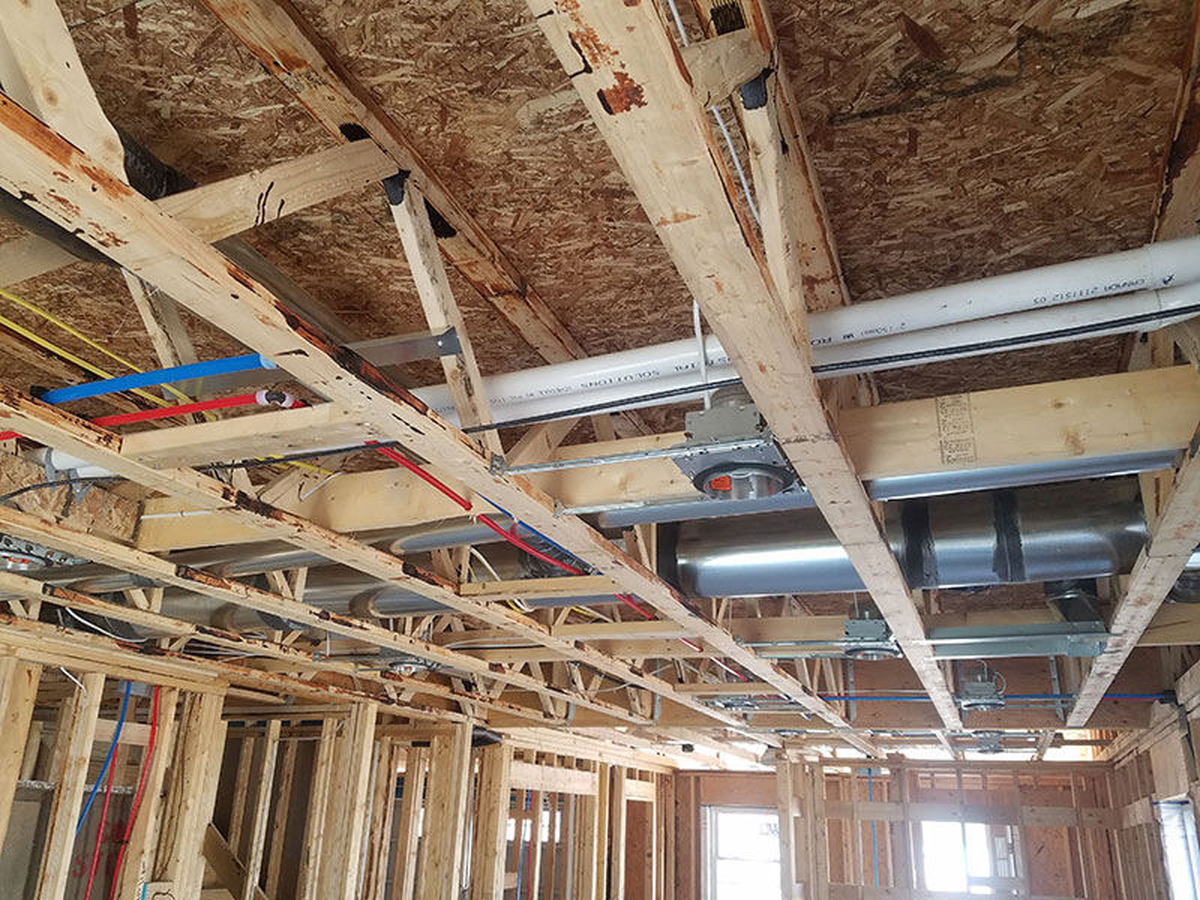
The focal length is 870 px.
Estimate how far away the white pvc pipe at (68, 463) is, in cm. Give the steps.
Edge pixels: (25, 452), (111, 477)
True size: about 24.0 cm
Size in pixels = sqrt((111 - 25)^2 + (477 - 452)^2) = 90 px
Distance from the camera = focal length * true size / size in pixels = 870 * 24.0 / 90 = 232.0 cm
